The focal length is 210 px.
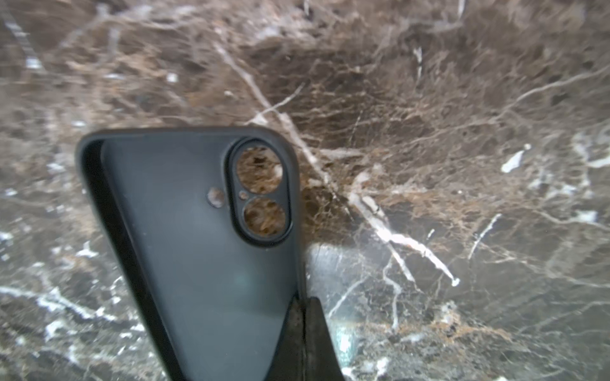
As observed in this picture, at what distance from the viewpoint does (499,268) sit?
118mm

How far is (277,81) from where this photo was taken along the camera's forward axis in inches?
3.98

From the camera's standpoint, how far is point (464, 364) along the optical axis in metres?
0.14

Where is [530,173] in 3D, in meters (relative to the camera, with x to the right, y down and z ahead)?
(0.109, -0.007, 0.103)

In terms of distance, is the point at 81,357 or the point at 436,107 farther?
the point at 81,357

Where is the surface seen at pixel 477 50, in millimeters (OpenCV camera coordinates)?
(74, -56, 92)

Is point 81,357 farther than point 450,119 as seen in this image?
Yes

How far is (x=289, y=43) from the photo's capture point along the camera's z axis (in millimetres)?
96

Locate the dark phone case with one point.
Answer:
[198, 251]

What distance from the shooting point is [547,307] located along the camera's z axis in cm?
12.2

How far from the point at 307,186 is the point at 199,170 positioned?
5.8 cm

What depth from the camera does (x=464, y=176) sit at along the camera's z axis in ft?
0.35

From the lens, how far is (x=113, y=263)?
13.9 cm

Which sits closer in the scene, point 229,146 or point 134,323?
point 229,146

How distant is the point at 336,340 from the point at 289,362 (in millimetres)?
97

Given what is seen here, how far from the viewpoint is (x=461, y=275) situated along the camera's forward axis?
0.398 ft

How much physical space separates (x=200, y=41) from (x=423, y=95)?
4.16 inches

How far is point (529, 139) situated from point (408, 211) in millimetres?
61
